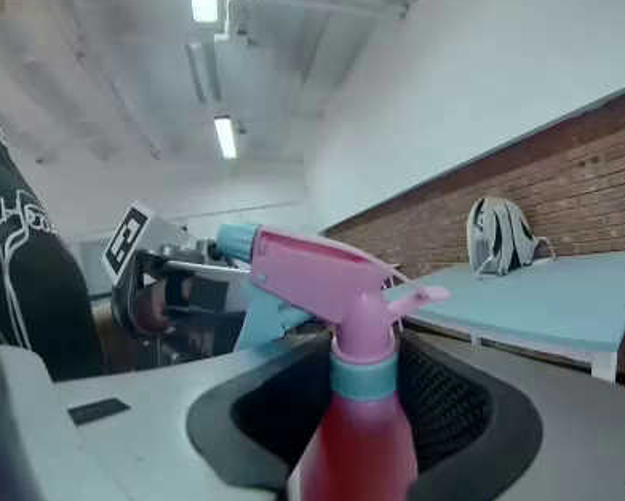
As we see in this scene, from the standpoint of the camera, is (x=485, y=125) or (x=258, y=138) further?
(x=258, y=138)

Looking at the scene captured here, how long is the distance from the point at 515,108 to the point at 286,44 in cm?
228.0

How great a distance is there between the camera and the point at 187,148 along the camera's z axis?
4.141m

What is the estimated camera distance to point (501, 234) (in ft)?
3.129

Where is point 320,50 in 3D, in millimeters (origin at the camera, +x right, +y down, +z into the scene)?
(-14, -2124, 2101)

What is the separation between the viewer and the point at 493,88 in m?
0.890

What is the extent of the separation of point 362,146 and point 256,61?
138.4cm

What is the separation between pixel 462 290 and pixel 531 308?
422 millimetres

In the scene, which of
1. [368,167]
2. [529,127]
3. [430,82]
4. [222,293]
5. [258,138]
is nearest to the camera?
[222,293]

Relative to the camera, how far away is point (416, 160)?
1.675 m

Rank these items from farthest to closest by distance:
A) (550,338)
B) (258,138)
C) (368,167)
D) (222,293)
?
(258,138) → (368,167) → (550,338) → (222,293)

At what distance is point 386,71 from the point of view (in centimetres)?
175.7

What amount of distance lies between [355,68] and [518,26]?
1957 millimetres

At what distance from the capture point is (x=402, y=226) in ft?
7.565

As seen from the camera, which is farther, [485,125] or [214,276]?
[485,125]

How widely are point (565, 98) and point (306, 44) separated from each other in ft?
7.906

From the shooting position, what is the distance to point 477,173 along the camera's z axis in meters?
1.291

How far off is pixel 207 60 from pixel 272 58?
584mm

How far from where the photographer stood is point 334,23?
68.50 inches

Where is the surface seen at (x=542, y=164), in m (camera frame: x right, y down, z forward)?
(1.185, -0.431, 0.846)

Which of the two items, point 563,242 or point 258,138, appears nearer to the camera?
point 563,242

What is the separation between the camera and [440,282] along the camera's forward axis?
4.057 ft

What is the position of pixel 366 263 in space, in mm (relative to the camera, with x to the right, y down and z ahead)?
(22, 5, 96)
